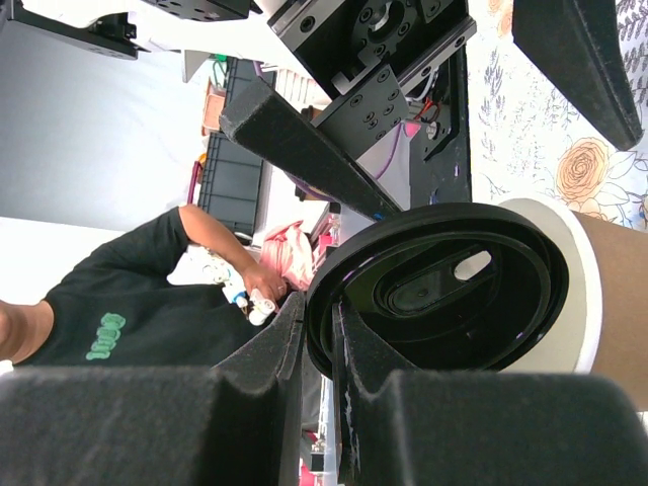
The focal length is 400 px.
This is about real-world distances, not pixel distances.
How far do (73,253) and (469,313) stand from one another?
2.501 meters

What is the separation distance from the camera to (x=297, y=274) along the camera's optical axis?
1.120 meters

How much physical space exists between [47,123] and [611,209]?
3041 mm

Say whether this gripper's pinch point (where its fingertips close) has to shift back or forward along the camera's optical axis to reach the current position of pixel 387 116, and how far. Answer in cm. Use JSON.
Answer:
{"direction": "forward", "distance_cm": 4.9}

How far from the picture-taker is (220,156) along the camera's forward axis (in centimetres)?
241.4

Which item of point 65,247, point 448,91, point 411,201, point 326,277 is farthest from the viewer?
point 65,247

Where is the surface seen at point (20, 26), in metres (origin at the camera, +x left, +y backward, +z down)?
(0.275, -0.357, -0.199)

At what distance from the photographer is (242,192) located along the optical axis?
239.4 centimetres

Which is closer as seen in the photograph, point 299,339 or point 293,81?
point 299,339

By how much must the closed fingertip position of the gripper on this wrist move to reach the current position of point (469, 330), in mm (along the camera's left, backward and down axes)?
(-61, -14, 15)

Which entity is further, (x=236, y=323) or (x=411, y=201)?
(x=236, y=323)

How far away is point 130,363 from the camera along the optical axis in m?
0.965

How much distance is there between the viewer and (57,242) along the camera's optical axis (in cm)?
219.1

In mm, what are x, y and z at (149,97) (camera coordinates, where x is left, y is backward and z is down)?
(1167, -2631, -998)

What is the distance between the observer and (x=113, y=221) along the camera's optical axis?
2.450 metres

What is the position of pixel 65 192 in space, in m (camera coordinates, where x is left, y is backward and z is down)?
(1.588, -2.414, -0.334)

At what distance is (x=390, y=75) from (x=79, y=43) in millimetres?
379

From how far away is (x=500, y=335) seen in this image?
0.156 metres

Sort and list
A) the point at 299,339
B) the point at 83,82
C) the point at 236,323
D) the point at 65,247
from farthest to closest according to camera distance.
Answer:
the point at 83,82, the point at 65,247, the point at 236,323, the point at 299,339

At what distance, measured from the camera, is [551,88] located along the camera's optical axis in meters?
0.272

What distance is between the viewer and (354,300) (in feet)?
0.488

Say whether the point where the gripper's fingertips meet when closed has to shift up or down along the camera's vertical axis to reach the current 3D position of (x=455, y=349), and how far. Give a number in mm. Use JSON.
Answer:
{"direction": "down", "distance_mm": 23}

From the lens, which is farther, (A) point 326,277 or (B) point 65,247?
(B) point 65,247

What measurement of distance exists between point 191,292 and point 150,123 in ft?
6.308

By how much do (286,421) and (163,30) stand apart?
1.457ft

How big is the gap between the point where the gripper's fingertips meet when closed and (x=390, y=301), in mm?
27

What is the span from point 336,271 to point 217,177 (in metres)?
2.389
